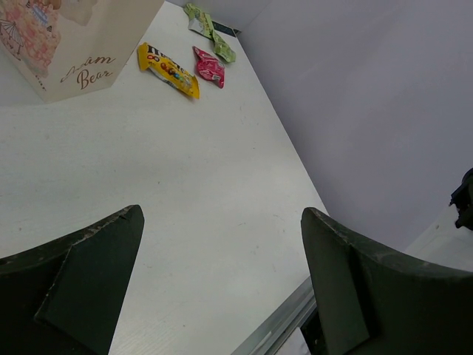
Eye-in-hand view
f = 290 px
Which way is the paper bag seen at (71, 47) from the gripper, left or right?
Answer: Relative to the end effector, the paper bag seen at (71, 47) falls on the left.
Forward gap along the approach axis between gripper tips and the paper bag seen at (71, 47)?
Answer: Along the gripper's pointing direction, the paper bag seen at (71, 47) lies ahead of the fingertips by 0.227 m.
